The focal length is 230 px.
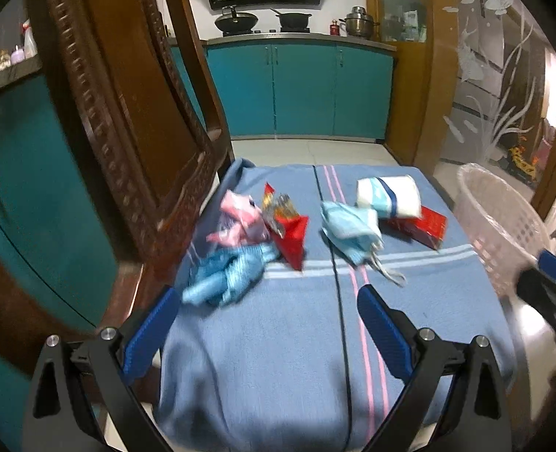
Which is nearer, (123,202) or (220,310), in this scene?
(123,202)

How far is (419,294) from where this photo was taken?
0.22m

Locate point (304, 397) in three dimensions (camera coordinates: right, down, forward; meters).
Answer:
(0.025, 0.147, 0.153)

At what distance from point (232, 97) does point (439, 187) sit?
4.601 feet

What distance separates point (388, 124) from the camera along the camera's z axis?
1445 mm

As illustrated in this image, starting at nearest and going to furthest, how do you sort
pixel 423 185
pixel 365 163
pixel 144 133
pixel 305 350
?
pixel 144 133 → pixel 305 350 → pixel 423 185 → pixel 365 163

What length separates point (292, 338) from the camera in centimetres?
19.7

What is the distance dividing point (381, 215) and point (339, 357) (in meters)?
0.18

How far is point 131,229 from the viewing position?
0.14m

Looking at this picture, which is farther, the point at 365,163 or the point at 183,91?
the point at 365,163

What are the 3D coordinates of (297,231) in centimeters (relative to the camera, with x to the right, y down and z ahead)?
(2.1, 0.6, 24.4)

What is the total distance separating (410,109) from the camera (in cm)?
110.2

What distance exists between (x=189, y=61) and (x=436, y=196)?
48.2cm

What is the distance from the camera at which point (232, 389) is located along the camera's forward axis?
0.16 m

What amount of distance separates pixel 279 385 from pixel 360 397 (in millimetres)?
74

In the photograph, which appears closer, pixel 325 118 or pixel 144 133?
pixel 144 133

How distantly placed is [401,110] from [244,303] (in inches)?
62.32

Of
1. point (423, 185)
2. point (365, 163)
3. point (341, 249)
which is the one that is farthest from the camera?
point (365, 163)

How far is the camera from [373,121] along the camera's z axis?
144.6cm

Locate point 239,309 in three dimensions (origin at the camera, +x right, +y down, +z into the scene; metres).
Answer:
(-0.039, 0.087, 0.221)

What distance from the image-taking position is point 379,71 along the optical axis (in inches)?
46.34

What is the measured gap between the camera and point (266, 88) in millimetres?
1325

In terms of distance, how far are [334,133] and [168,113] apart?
154.8cm
